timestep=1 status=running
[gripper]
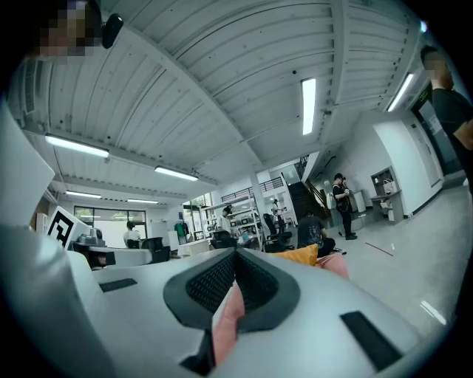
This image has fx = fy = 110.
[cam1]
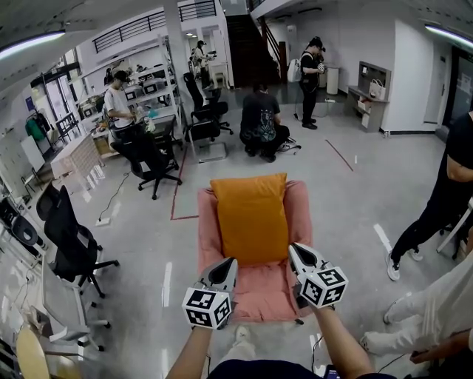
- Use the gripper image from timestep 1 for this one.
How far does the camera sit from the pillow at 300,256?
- 44 centimeters
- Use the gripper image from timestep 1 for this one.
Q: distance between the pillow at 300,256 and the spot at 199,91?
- 181 centimeters
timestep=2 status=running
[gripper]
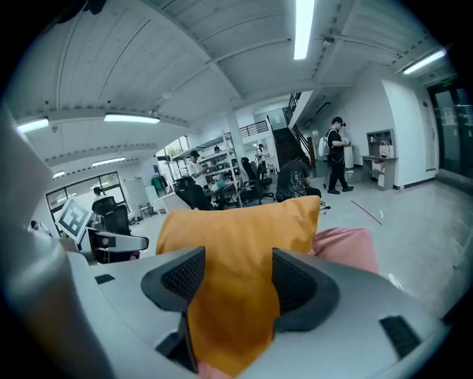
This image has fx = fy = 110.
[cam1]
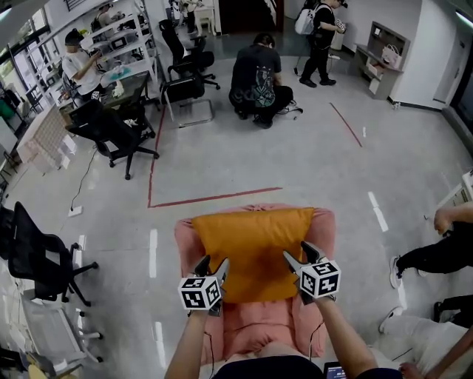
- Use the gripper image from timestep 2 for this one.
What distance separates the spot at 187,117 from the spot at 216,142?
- 124 centimeters
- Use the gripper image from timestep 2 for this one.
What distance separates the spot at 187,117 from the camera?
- 274 centimeters
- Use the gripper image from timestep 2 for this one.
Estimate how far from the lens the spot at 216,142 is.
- 285 centimeters
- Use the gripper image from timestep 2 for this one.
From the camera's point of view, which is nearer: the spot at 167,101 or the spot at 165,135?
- the spot at 167,101
